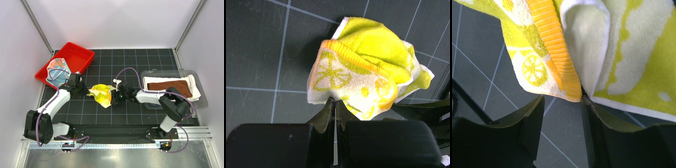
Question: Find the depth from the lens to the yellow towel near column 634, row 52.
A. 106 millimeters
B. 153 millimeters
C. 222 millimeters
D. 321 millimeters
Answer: A

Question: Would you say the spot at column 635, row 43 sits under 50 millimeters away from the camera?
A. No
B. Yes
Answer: A

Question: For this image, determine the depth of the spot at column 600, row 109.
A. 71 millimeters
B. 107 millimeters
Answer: B

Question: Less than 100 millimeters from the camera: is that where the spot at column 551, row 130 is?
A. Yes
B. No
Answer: B

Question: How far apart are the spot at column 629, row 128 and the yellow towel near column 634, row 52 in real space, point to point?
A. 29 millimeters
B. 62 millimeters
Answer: B

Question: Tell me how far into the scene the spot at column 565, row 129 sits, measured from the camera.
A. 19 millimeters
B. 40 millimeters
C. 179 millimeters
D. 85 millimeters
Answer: C

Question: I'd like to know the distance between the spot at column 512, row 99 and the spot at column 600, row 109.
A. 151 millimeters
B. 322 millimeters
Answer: A

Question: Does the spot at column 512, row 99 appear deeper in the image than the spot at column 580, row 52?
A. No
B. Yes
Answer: B

